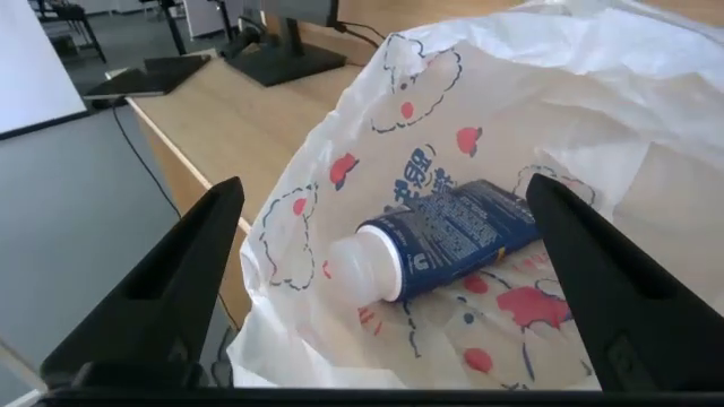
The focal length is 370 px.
**Question:** Distance of the white plastic shopping bag @ x=375, y=136 from the lens? Round it.
**Answer:** roughly 29 centimeters

**Question:** Distance of the dark blue tube @ x=447, y=236 from the lens? Round it.
**Answer:** roughly 26 centimeters

**Question:** Distance of the spot at pixel x=565, y=213 from the lens? Round it.
**Answer:** roughly 10 centimeters

